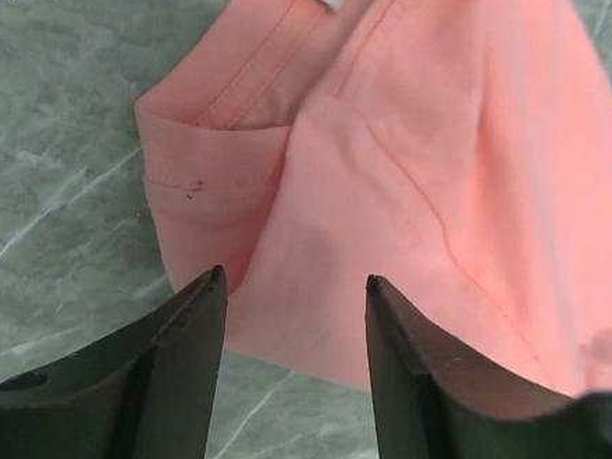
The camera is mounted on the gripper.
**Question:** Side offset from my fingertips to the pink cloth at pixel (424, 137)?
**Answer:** Approximately 4.4 cm to the right.

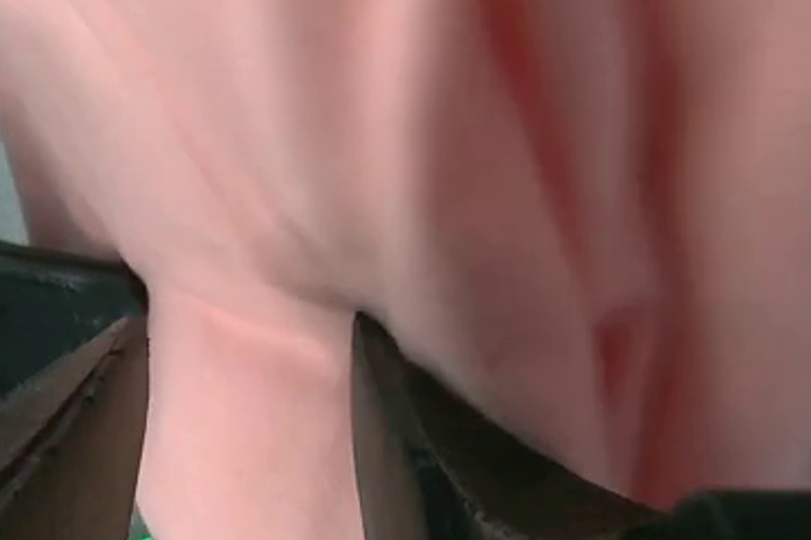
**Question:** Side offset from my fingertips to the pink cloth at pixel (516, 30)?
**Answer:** Approximately 3.1 cm to the right.

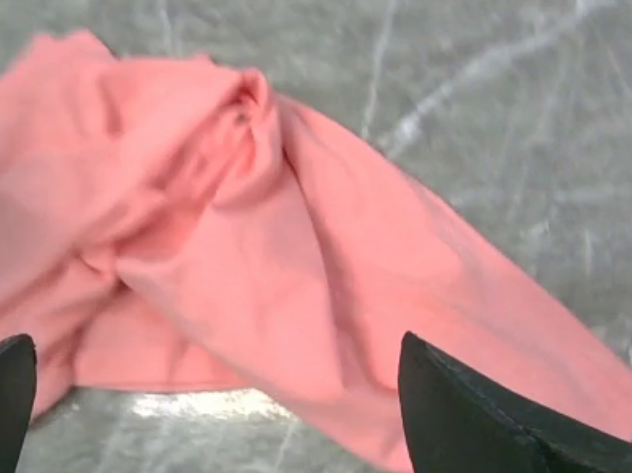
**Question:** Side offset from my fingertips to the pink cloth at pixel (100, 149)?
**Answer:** Approximately 8.6 cm to the left.

